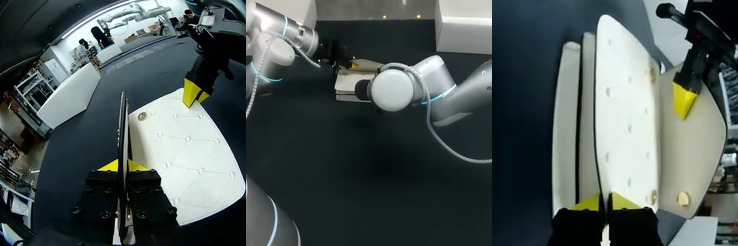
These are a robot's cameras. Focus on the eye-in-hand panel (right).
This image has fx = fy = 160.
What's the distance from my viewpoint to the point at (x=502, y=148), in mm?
About 95 millimeters.

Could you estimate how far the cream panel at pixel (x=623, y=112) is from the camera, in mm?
About 138 millimeters.

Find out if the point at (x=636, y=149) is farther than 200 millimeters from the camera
No.

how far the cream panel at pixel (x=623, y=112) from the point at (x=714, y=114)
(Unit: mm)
About 94 millimeters.

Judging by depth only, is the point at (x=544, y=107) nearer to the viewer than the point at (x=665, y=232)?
Yes.

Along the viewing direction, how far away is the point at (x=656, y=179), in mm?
About 180 millimeters.

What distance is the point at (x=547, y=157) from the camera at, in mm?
About 125 millimeters.

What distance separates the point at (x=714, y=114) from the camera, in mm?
About 139 millimeters.

